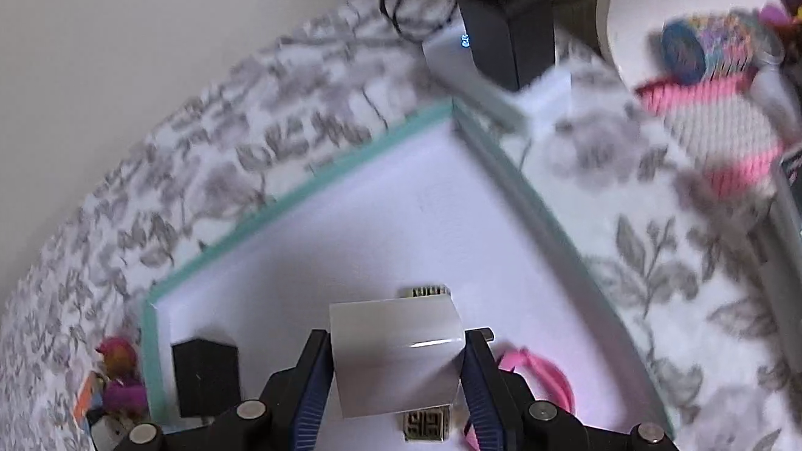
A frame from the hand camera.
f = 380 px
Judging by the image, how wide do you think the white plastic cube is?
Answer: Roughly 4.0 centimetres.
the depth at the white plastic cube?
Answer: Roughly 11.2 centimetres.
